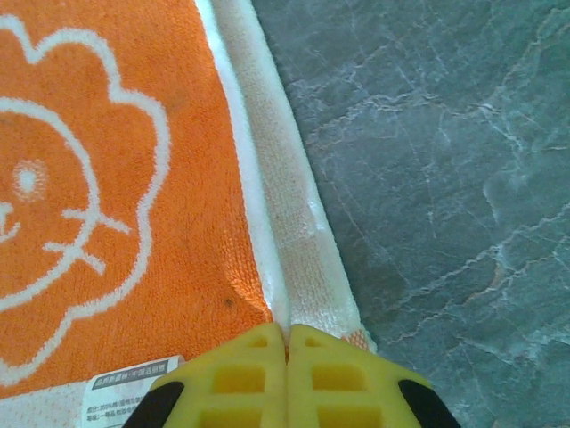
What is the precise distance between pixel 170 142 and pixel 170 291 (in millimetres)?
55

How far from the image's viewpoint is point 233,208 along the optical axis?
122 millimetres

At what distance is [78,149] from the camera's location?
140mm

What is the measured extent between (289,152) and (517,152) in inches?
2.79

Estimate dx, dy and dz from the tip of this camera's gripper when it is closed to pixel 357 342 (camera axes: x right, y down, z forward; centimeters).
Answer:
(2.3, 0.9, 2.4)

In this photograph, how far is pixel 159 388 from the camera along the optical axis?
0.06 metres

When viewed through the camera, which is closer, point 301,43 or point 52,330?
point 301,43

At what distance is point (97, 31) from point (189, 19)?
42 millimetres

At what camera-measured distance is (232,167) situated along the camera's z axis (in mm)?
122

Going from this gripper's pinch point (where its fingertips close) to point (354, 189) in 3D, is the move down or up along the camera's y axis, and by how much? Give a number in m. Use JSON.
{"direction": "up", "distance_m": 0.043}

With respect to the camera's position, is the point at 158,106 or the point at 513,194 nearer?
the point at 513,194

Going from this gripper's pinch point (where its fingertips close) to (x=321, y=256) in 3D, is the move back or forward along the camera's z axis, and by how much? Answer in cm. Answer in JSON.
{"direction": "forward", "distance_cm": 2.5}

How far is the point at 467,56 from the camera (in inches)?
4.19

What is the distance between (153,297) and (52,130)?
0.271 feet

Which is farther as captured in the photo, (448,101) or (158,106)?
(158,106)

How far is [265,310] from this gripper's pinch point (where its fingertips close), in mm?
26

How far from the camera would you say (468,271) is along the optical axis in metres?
0.11

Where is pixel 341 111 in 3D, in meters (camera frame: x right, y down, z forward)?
(0.018, -0.034, 0.119)

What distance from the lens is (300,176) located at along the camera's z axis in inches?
4.73

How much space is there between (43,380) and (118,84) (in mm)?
125

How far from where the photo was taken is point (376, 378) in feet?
0.21

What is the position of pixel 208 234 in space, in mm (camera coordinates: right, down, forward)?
(-29, 9, 125)

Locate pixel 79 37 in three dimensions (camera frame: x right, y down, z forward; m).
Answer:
(-0.086, -0.071, 0.141)

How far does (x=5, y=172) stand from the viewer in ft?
0.50

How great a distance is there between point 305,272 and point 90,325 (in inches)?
3.58
